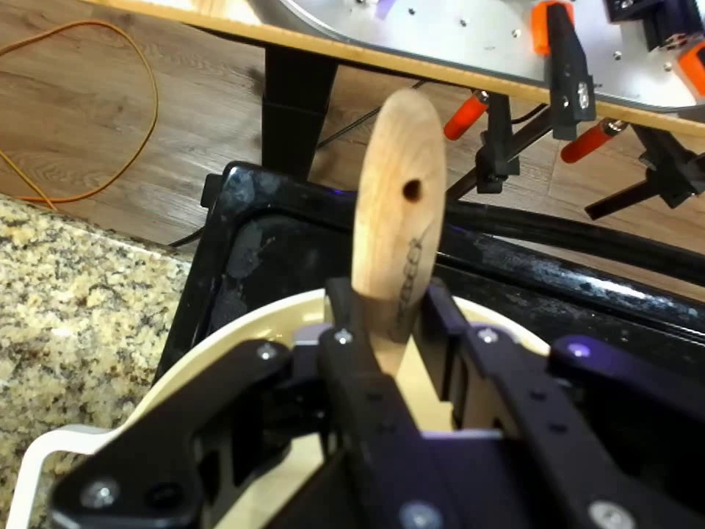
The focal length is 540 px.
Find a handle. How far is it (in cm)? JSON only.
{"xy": [400, 199], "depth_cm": 14.0}
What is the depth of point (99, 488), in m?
0.082
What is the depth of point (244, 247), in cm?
35.5
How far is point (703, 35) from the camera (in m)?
0.412
